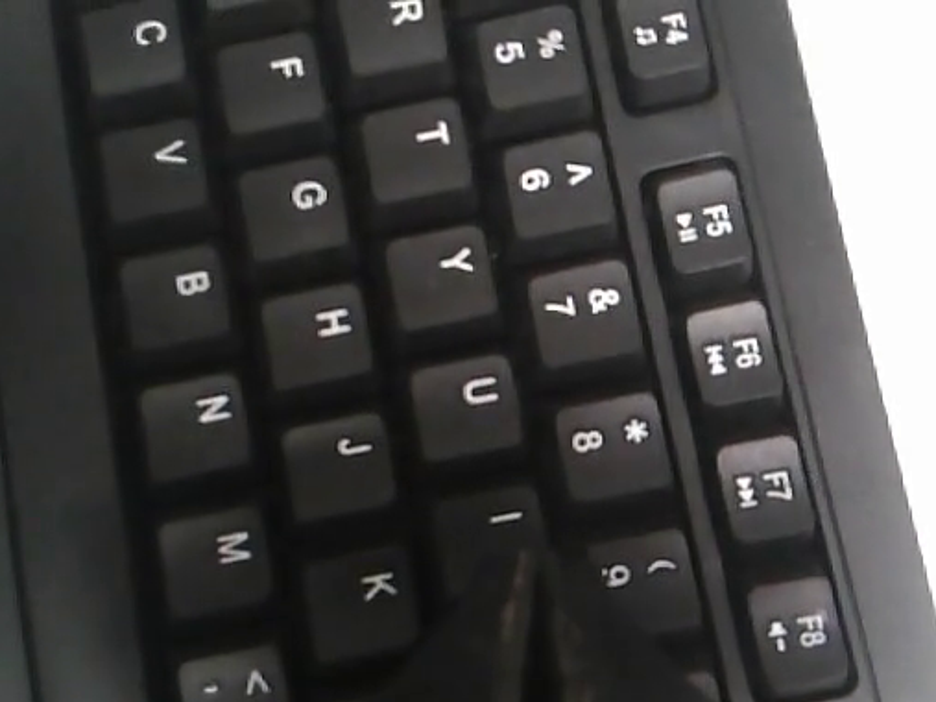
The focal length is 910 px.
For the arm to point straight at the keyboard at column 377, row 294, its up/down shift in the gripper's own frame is 1.7 in up.
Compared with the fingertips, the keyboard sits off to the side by 0.9 in to the left.
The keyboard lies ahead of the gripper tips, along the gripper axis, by 1.1 in.
